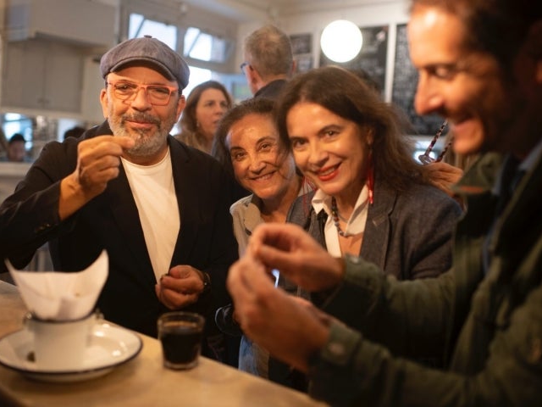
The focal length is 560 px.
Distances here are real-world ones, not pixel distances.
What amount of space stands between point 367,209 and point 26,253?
1128 millimetres

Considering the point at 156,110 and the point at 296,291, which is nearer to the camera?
the point at 296,291

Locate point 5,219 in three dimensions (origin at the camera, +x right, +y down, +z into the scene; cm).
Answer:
(-84, 5, 175)

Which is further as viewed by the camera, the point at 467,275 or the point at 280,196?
the point at 280,196

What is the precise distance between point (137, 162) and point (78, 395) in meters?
1.22

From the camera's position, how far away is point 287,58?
11.3ft

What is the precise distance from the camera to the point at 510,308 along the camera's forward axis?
90 centimetres

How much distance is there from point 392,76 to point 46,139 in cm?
427

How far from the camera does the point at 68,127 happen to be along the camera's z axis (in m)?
6.38

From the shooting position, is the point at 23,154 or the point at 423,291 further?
the point at 23,154

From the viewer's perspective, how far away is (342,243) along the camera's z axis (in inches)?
64.2

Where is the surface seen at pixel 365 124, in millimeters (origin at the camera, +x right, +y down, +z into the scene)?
(281, -236, 1666)

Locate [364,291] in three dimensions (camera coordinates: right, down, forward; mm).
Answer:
(189, 177, 1132)

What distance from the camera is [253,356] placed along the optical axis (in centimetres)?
193

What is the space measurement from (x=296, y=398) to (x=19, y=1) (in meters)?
5.45

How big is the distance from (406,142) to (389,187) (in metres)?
0.21

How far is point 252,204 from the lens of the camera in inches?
88.4

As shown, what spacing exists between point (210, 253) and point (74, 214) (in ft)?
1.95

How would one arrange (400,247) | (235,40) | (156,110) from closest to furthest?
(400,247) < (156,110) < (235,40)

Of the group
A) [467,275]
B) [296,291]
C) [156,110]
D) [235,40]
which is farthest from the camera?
[235,40]

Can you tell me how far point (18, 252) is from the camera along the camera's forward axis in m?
1.80

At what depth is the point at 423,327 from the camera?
1.14m

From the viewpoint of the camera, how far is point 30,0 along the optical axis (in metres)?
5.27
